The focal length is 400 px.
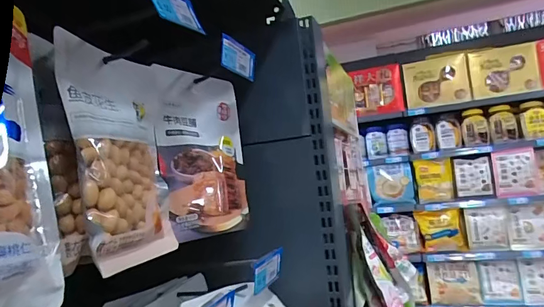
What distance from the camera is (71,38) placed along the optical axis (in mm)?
366

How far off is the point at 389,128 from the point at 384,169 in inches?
10.38

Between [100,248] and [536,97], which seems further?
[536,97]

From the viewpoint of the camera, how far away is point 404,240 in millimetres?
2398

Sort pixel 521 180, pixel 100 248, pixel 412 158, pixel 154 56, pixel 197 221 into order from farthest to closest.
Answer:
pixel 412 158, pixel 521 180, pixel 154 56, pixel 197 221, pixel 100 248

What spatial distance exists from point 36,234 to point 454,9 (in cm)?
267.7

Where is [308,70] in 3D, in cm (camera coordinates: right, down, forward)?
(6.0, -13.6, 65.6)

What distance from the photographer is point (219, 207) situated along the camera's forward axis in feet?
1.744

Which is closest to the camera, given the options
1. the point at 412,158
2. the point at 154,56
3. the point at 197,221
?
the point at 197,221

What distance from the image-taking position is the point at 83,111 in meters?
0.361

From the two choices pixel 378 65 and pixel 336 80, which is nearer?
pixel 336 80

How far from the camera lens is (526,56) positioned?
220.5cm

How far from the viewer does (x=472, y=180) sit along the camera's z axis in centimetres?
227.9

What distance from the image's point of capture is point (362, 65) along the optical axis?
2576 mm

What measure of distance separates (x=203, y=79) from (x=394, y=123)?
2.078 meters

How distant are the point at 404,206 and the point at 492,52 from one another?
39.38 inches

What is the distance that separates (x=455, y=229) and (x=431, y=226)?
131 mm

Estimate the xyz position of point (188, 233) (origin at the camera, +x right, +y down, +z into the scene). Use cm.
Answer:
(-10.5, 9.9, 49.8)

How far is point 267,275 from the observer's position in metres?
0.545

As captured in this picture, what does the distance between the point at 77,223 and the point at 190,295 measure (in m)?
0.280

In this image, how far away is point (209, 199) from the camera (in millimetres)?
525

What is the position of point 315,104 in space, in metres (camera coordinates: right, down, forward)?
(0.071, -0.079, 0.649)

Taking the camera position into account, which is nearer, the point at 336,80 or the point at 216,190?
the point at 216,190
